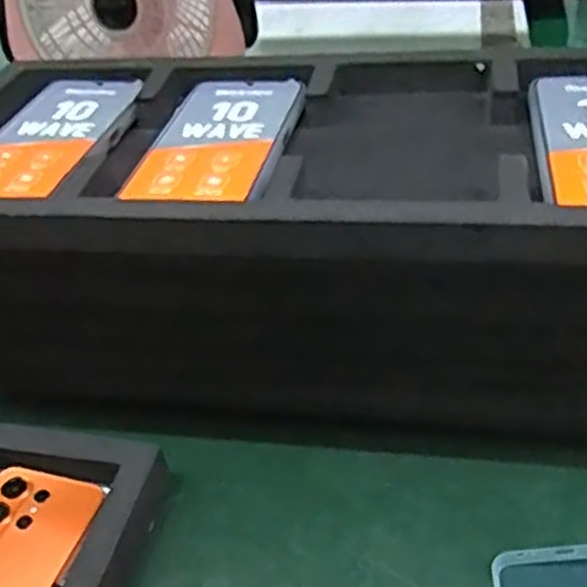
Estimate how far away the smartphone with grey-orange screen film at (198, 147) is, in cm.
46.3
